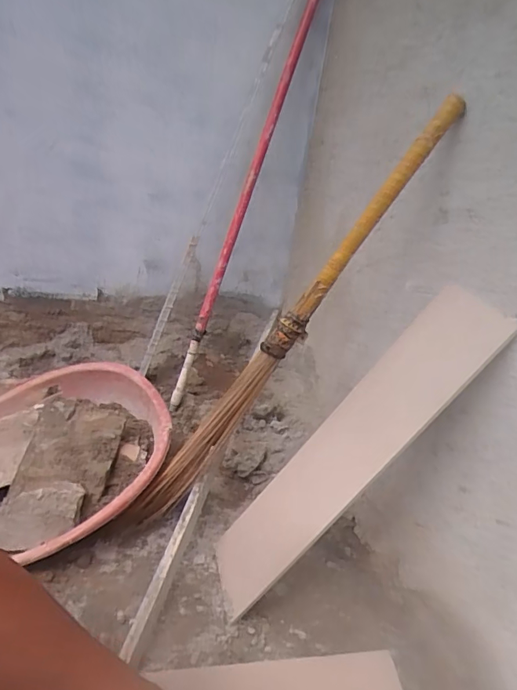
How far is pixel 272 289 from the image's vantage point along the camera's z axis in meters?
1.31

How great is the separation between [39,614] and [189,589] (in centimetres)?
47.7

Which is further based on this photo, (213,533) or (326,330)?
(326,330)

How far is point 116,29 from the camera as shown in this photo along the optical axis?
887 millimetres

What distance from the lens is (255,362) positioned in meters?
0.76

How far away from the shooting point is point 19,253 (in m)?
1.12

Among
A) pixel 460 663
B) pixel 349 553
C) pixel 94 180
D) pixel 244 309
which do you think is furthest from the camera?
pixel 244 309

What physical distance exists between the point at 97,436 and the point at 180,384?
33.5 cm

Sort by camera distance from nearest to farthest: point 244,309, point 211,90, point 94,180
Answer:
point 211,90 < point 94,180 < point 244,309

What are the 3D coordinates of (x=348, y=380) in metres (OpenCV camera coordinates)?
(0.194, 0.077, 1.005)

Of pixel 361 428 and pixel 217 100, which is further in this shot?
pixel 217 100

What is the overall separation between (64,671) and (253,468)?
71.4cm

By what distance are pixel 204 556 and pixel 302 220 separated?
0.82 meters

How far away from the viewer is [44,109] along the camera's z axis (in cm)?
94.3

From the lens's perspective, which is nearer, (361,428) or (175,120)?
(361,428)

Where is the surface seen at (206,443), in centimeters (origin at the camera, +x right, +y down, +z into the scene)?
(-9.1, 17.3, 81.6)

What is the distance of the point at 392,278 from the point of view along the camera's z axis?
82.1 cm

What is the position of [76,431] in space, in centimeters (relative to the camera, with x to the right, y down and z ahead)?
(-33.1, 15.7, 84.4)

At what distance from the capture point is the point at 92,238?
3.780 ft

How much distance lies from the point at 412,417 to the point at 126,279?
2.820 ft

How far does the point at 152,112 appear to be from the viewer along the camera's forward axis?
100.1 centimetres

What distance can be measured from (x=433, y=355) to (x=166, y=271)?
0.78 m

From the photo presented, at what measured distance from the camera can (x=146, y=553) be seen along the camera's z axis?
79.9 centimetres
